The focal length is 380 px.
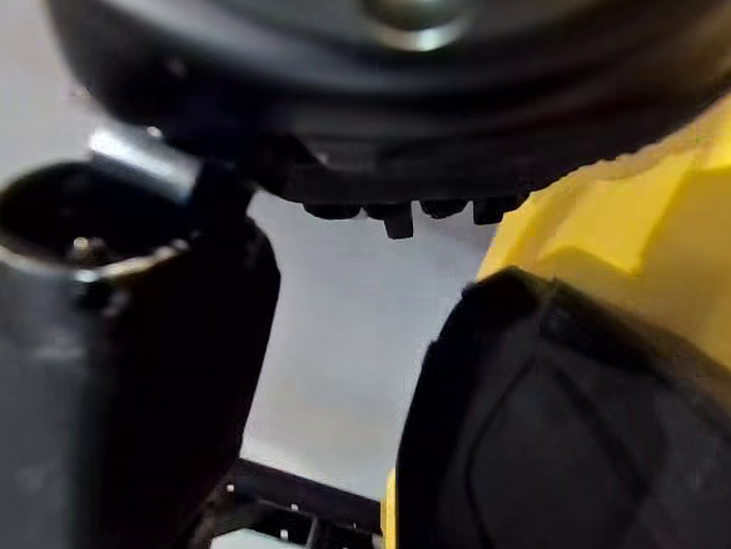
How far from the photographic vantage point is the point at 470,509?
12.2 centimetres

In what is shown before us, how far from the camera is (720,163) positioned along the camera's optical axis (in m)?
0.08

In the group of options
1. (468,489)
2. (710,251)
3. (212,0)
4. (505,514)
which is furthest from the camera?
(468,489)

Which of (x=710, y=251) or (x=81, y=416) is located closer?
(x=81, y=416)

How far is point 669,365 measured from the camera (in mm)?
66

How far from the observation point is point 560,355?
0.09 metres

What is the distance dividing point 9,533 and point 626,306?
0.11 m

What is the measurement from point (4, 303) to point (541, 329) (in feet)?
0.34

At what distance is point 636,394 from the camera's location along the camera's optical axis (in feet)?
0.23

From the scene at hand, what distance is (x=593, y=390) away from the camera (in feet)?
0.27

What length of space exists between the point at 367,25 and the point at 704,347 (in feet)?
0.25

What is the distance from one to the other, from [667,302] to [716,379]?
24 mm

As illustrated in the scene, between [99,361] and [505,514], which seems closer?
[99,361]

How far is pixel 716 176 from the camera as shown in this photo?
0.252 feet

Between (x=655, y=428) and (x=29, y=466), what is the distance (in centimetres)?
9.0

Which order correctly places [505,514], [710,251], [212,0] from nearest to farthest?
[212,0] < [710,251] < [505,514]

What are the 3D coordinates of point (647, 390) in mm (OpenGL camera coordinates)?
(52, -21, -67)

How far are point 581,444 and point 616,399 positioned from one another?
17 millimetres

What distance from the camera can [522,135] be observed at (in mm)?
47

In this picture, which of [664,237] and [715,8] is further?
[664,237]

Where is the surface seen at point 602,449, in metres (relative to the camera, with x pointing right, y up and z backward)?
(0.050, -0.037, -0.076)

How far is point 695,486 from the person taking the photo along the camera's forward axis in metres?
0.05

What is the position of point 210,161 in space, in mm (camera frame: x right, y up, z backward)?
(-19, 14, -47)
